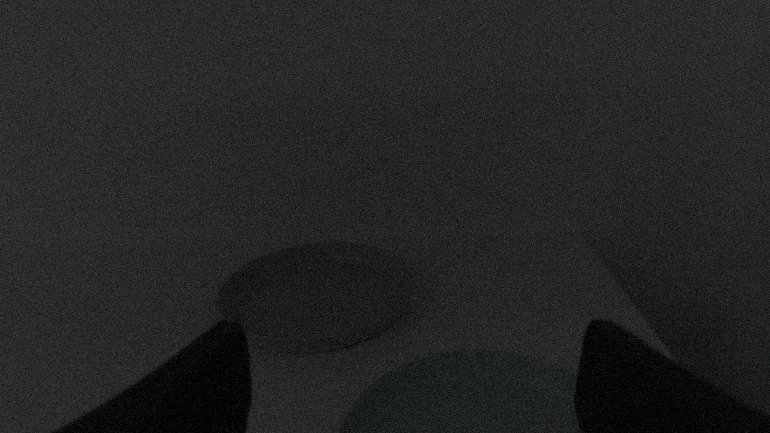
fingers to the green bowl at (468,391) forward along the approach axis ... 0.23 m
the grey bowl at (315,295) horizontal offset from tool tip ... 0.07 m to the left
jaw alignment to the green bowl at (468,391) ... 0.06 m to the right; 0.18 m down
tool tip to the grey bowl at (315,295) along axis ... 0.38 m
